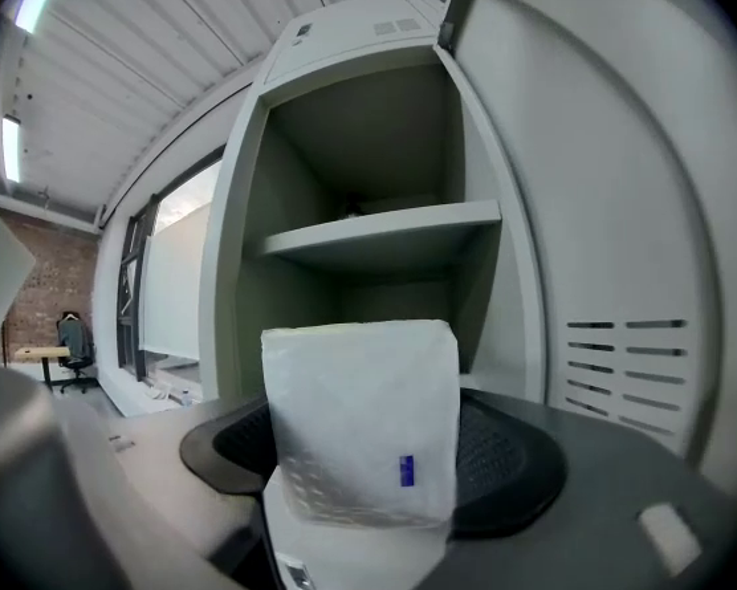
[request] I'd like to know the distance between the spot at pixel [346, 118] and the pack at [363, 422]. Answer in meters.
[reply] About 0.371 m.
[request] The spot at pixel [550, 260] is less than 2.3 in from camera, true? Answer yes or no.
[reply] No.
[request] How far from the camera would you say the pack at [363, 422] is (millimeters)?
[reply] About 64 mm.
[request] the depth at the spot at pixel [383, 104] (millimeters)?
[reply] About 226 mm.
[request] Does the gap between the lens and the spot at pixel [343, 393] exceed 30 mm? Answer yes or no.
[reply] Yes.
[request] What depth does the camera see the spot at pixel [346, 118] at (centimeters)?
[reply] About 24.9 cm.
